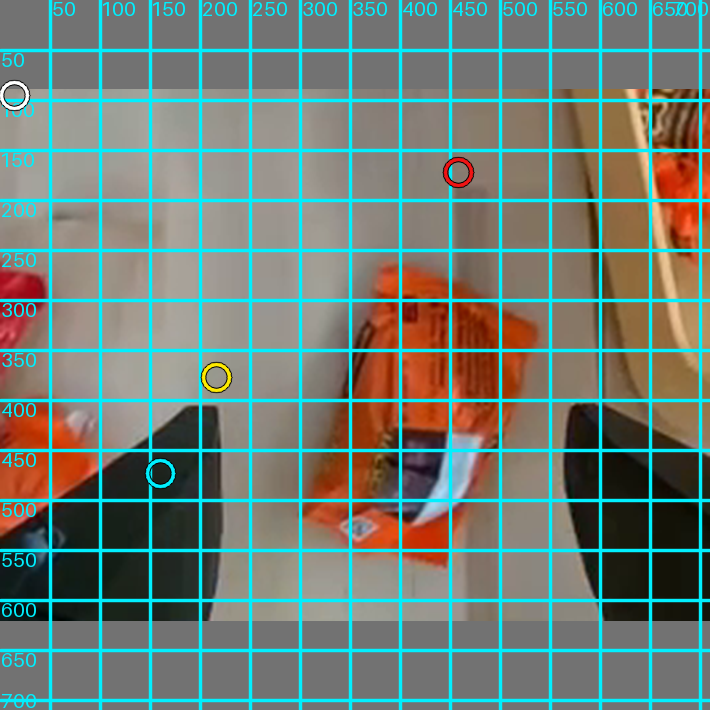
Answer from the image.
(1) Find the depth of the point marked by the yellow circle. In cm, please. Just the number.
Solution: 25.0
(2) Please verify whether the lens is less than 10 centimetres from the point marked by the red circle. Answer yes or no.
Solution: No
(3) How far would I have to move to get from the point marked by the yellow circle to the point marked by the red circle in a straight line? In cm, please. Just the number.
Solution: 9.7
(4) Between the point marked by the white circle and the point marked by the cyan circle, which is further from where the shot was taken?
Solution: point marked by the white circle
